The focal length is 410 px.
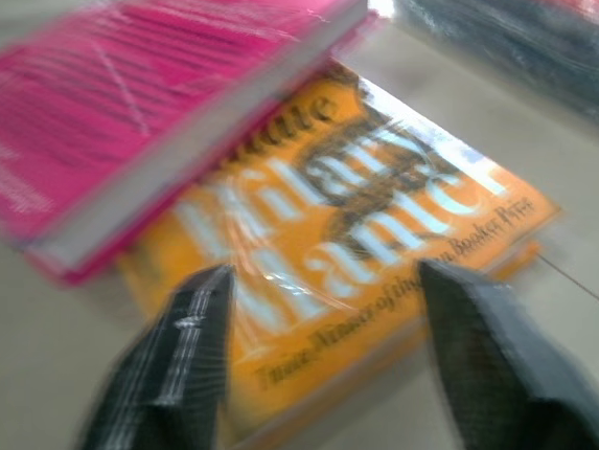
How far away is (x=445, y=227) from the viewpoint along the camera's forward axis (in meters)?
0.130

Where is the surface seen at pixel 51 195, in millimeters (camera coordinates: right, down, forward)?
(-78, -9, 127)

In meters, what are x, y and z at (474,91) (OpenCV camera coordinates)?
(0.094, -0.072, 0.225)

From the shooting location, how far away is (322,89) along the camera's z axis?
177 mm

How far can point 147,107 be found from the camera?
0.149 m

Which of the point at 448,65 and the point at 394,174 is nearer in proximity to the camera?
the point at 394,174

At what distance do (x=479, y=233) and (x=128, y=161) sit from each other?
0.113m

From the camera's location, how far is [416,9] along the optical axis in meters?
0.247

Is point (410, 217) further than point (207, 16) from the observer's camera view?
No

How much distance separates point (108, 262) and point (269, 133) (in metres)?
0.077

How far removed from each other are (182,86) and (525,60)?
174mm

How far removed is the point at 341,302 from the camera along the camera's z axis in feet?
0.386

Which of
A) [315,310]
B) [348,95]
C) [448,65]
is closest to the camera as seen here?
[315,310]

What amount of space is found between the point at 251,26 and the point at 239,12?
16mm

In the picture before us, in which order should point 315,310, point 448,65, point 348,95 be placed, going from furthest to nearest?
1. point 448,65
2. point 348,95
3. point 315,310

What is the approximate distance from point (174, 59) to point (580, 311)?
18.2cm

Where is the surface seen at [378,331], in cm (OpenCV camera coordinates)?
(2.1, 2.9, 11.2)

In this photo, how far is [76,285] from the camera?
0.129 metres

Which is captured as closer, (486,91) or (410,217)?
(410,217)

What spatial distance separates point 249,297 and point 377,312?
0.037 metres

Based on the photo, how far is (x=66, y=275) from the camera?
0.412 ft

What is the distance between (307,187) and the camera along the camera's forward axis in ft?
0.480

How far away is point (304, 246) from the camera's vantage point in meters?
0.131
